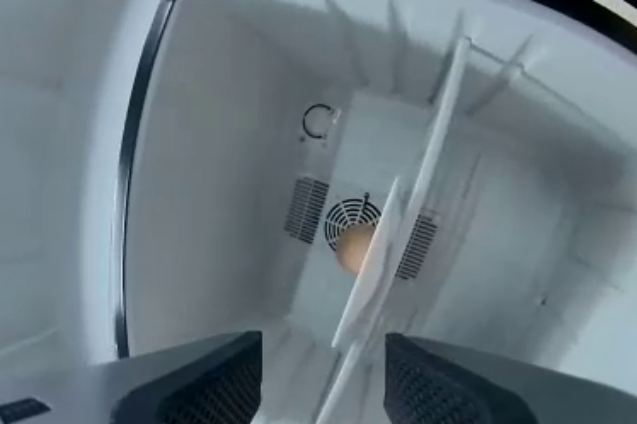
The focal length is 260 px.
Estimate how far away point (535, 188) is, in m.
0.258
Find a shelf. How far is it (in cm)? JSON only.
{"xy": [441, 125], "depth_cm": 14.7}
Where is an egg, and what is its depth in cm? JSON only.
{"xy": [356, 244], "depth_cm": 19.7}
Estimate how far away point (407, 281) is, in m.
0.328
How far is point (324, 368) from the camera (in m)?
0.314
